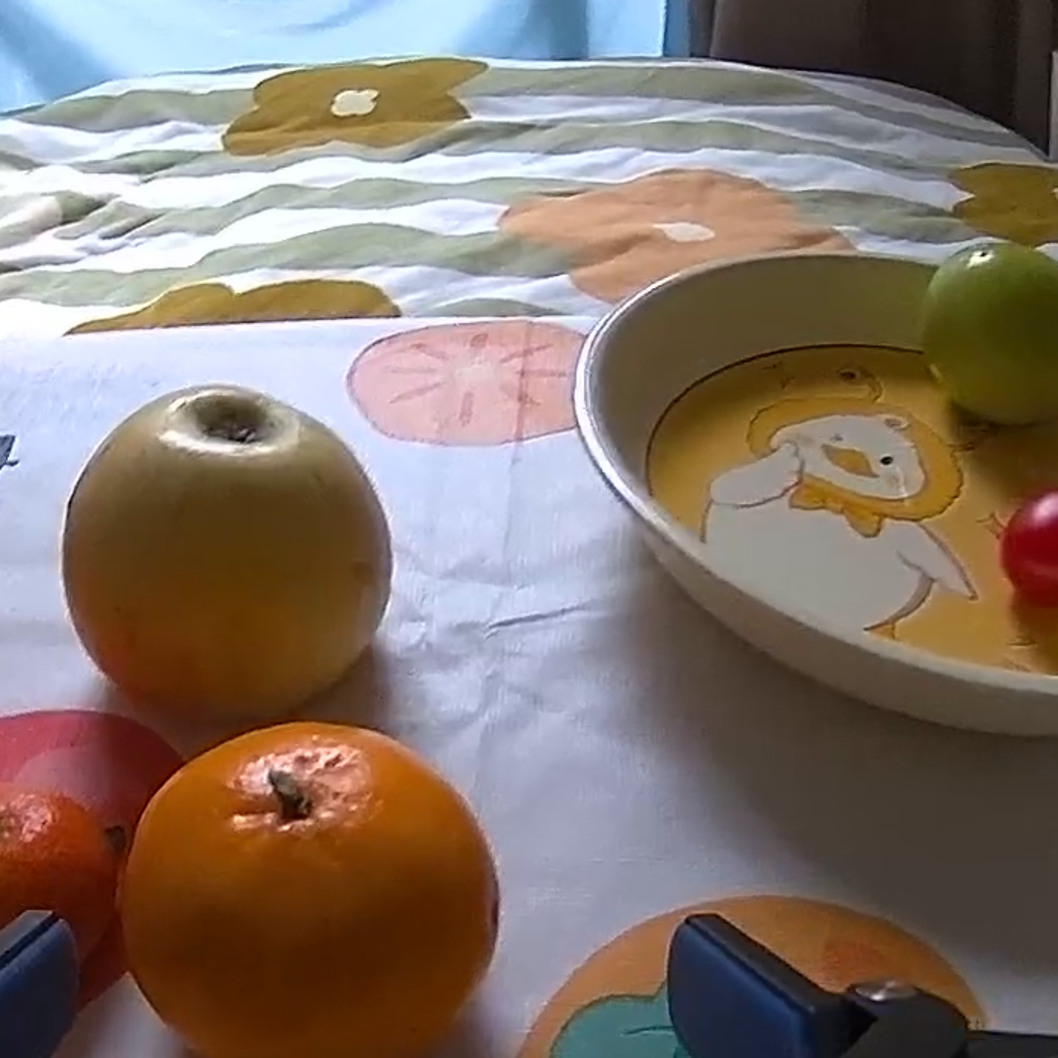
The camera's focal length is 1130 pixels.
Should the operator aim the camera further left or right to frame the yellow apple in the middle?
left
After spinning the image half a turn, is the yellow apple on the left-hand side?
no
